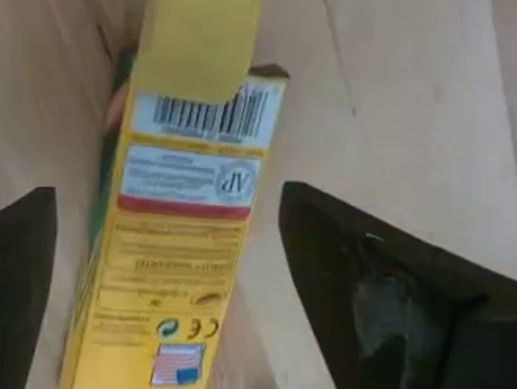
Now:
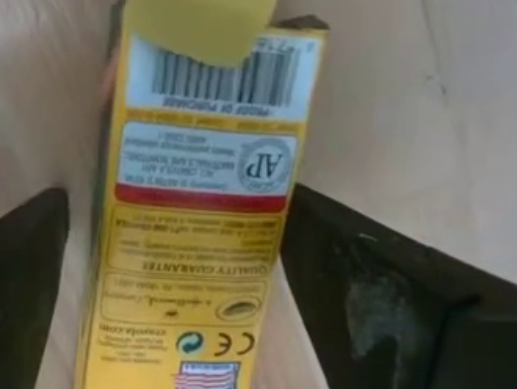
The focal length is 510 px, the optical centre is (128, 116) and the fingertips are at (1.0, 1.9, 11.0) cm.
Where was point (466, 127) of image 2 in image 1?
[369, 137]
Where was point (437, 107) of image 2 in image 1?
[348, 121]
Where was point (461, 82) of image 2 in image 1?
[366, 103]
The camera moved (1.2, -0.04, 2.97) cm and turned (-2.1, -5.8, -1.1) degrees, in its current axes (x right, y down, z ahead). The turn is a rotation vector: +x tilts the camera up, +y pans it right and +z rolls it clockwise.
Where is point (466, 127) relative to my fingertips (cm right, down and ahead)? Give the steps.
Same point in image 1: (369, 137)
Lens distortion: small
Corrected for the turn = (369, 137) rotated by (2.1, 5.8, 1.1) degrees = (435, 124)
Disparity in x = 435 - 466 = -31 px
Pixels from centre = 435 - 128 = 307 px
Depth = (focal length · move right - pixels from centre · move ahead) / disparity = (510 · 1.2 - 307 · 2.97) / (-31) = (612 - 911.79) / (-31) = -299.79 / (-31) = 9.7 cm
Right of the camera = (x - centre x) · depth / focal length = (466 - 128) · 9.7 / 510 = 6.4 cm
Down from the camera = (y - centre y) · depth / focal length = (127 - 116) · 9.7 / 510 = 0.2 cm
Offset = (right, down, depth) - fingertips = (6.4, 0.2, 9.7) - (1.0, 1.9, 11.0) = (5.4, -1.7, -1.3) cm
Would the fingertips close on that exact spot? no
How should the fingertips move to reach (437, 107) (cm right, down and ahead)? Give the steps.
Same point in image 1: (348, 121)
Lens distortion: small
Corrected for the turn = (348, 121) rotated by (2.1, 5.8, 1.1) degrees = (412, 107)
Disparity in x = 412 - 437 = -25 px
Pixels from centre = 412 - 128 = 284 px
Depth = (focal length · move right - pixels from centre · move ahead) / disparity = (510 · 1.2 - 284 · 2.97) / (-25) = (612 - 843.48) / (-25) = -231.48 / (-25) = 9.3 cm
Right of the camera = (x - centre x) · depth / focal length = (437 - 128) · 9.3 / 510 = 5.6 cm
Down from the camera = (y - centre y) · depth / focal length = (107 - 116) · 9.3 / 510 = -0.2 cm
Offset = (right, down, depth) - fingertips = (5.6, -0.2, 9.3) - (1.0, 1.9, 11.0) = (4.6, -2.1, -1.7) cm
Would the fingertips close on that exact spot? no
